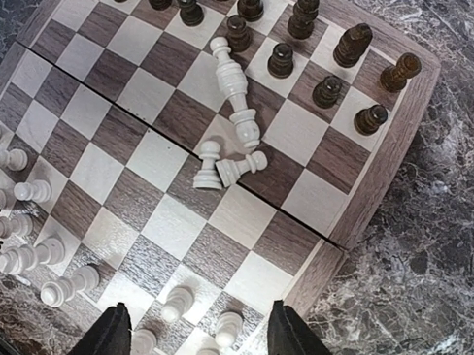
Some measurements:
Please identify which of the white pawn at (58, 291) and the board at (104, 90) is closest to the gripper fingertips.
For the white pawn at (58, 291) versus the board at (104, 90), the item nearer the tool tip is the white pawn.

